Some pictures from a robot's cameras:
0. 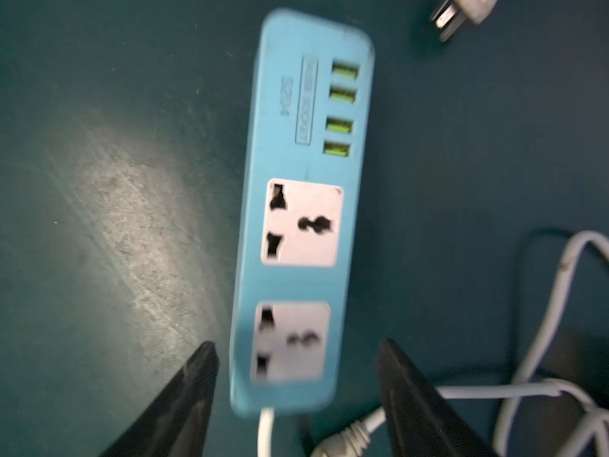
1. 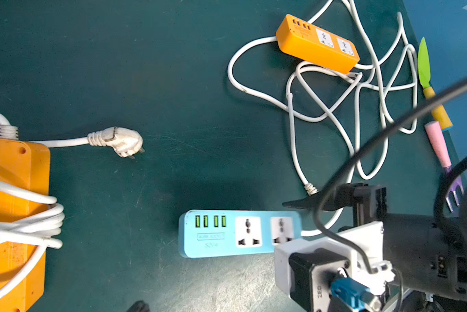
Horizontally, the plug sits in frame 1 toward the left.
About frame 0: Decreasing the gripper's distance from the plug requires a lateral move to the right.
